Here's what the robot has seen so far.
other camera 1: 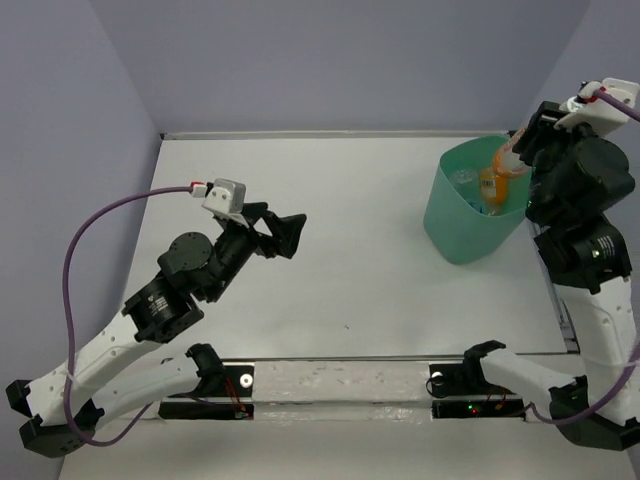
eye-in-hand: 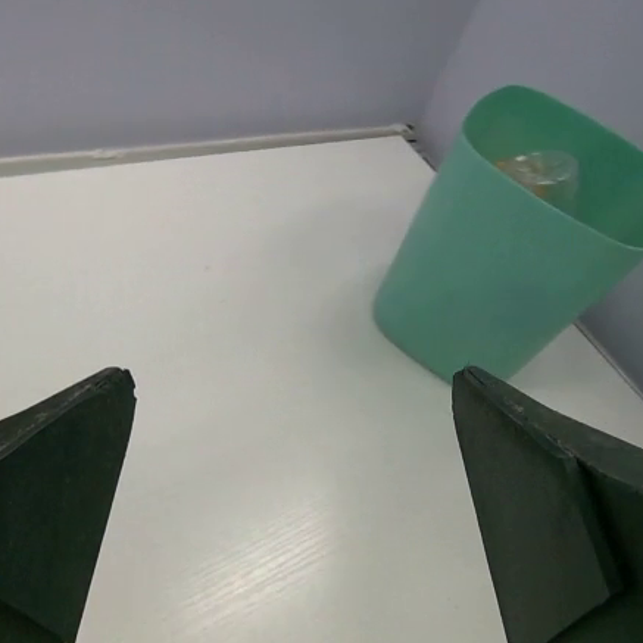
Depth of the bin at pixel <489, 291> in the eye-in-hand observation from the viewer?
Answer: Roughly 54.8 centimeters.
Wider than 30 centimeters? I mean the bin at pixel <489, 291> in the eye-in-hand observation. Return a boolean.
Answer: False
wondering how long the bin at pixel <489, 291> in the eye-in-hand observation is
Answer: Roughly 32.1 centimeters.
